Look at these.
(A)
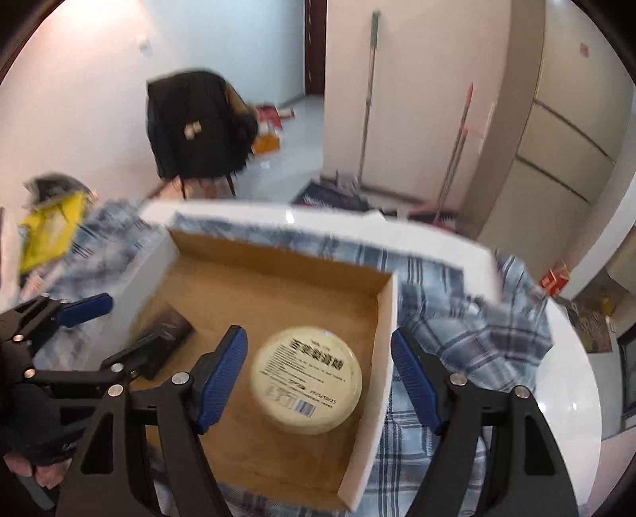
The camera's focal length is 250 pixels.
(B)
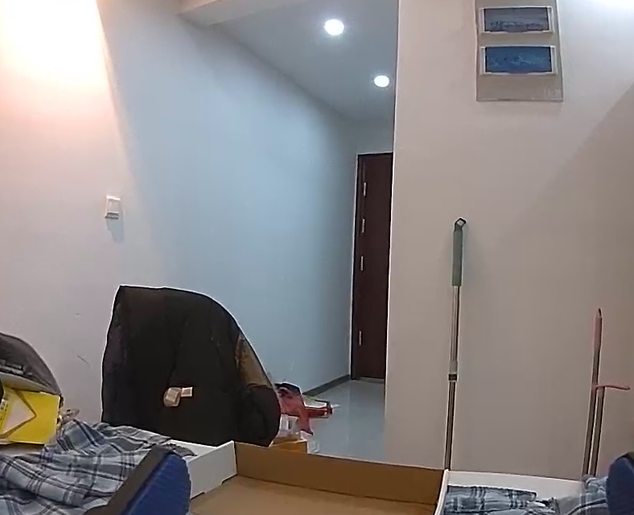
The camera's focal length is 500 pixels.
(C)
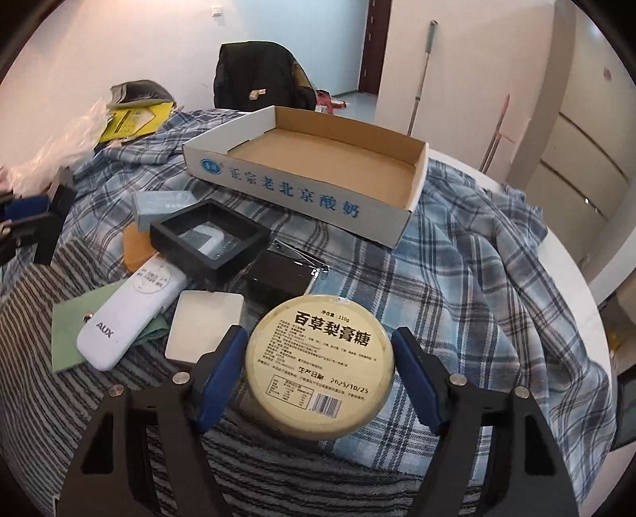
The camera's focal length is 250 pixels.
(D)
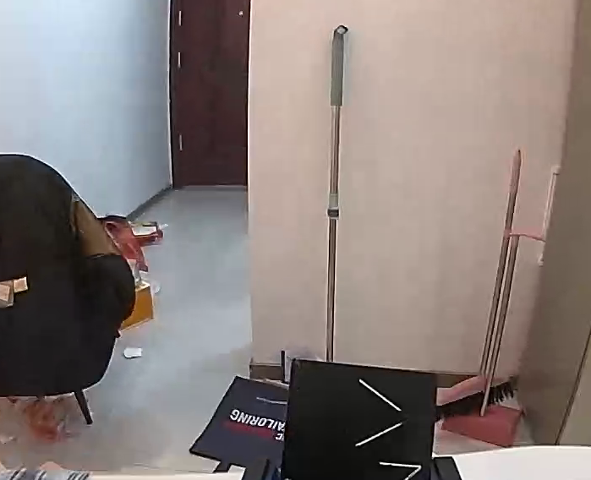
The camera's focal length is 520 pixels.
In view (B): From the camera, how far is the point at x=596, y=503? About 14.1 inches.
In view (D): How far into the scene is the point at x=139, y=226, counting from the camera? About 131.7 inches.
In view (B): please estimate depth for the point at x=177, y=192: About 102.5 inches.
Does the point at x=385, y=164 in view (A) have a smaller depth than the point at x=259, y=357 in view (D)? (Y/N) Y.
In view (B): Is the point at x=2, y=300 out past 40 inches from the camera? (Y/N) Y.
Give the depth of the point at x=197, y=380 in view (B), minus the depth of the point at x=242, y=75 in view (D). -98.2 inches.
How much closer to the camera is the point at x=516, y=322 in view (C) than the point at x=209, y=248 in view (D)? 118.1 inches.
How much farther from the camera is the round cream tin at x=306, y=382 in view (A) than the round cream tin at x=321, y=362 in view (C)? 1.4 inches.
